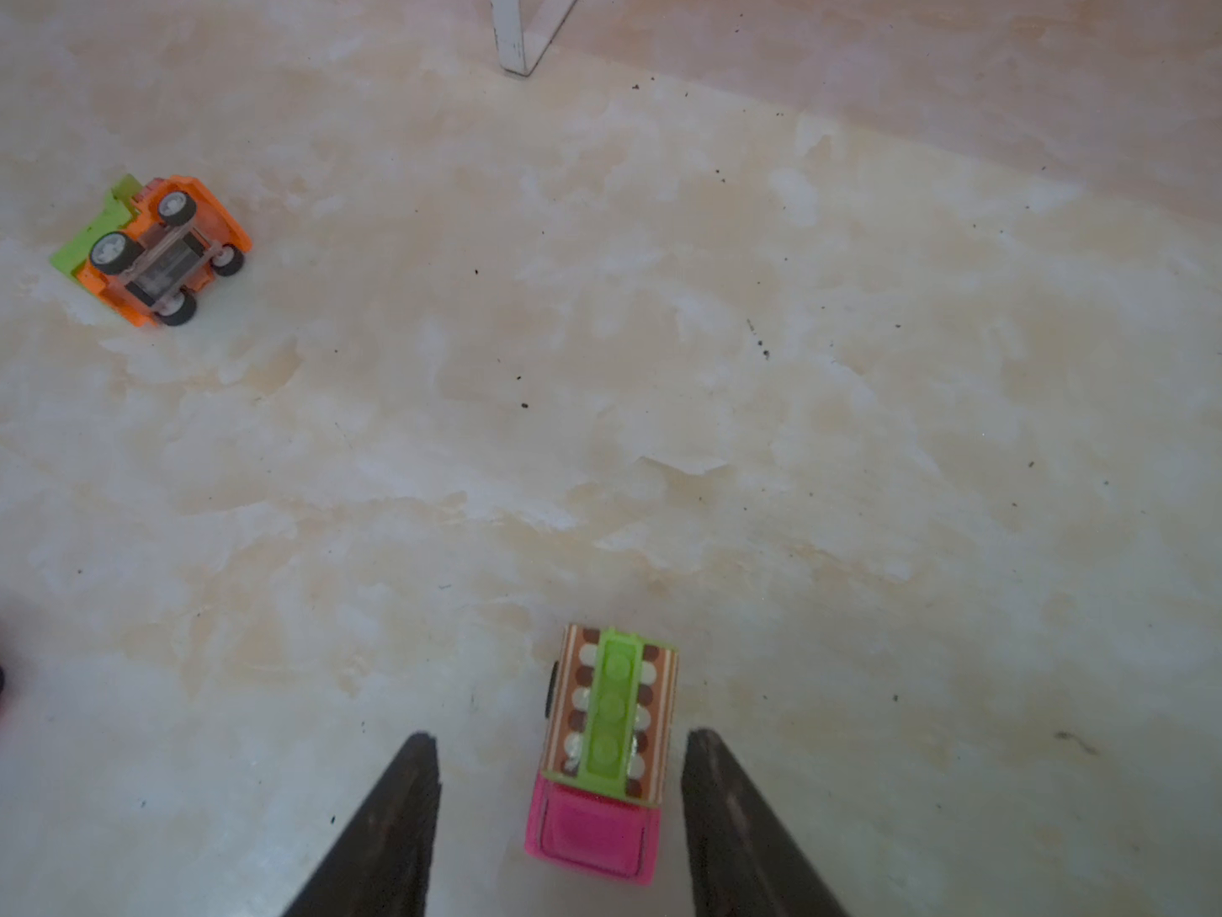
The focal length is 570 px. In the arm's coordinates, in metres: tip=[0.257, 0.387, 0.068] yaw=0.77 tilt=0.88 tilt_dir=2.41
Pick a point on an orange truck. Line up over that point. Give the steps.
Orange truck: at (161, 240)
Where the gripper would land: (561, 750)
Offset right in the image ~ -0.129 m
Offset up in the image ~ 0.138 m
Image right, in the arm's axes = (cos(yaw), sin(yaw)) = (cos(0.77), sin(0.77)) = (0.718, 0.696)
Image up, in the arm's axes = (-sin(yaw), cos(yaw)) = (-0.696, 0.718)
Move = offset right * image right + offset up * image up = -0.129 * (0.718, 0.696) + 0.138 * (-0.696, 0.718) = (-0.189, 0.009) m
Goal = tip + move = (0.257, 0.387) + (-0.189, 0.009) = (0.068, 0.396) m
Distance to move = sqrt((-0.189)**2 + 0.009**2) = 0.189 m
Lined up to begin with (within 0.02 m)? 0.189 >= 0.02, so no
